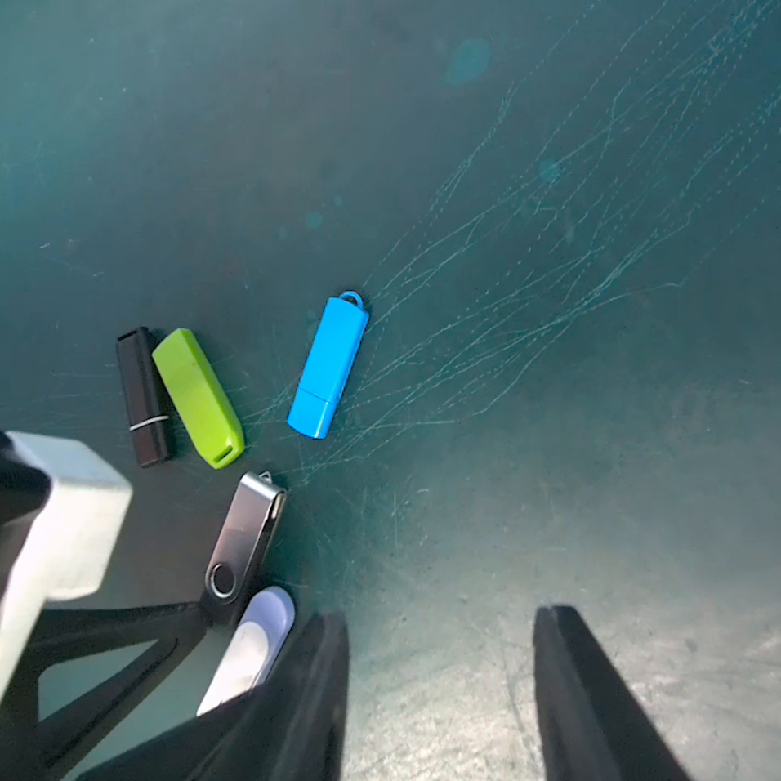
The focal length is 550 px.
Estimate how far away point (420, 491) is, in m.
0.212
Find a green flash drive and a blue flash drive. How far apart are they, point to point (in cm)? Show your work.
Green flash drive: at (186, 372), depth: about 24.0 cm
Blue flash drive: at (344, 320), depth: about 22.0 cm
Offset in the image plane: about 7.5 cm
Depth offset = 24.0 - 22.0 = 2.0 cm
Straight-line distance = sqrt(offset in the image plane^2 + depth offset^2) = sqrt(7.5^2 + 2.0^2) = 7.8 cm
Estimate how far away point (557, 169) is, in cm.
20.8
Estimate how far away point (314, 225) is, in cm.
23.6
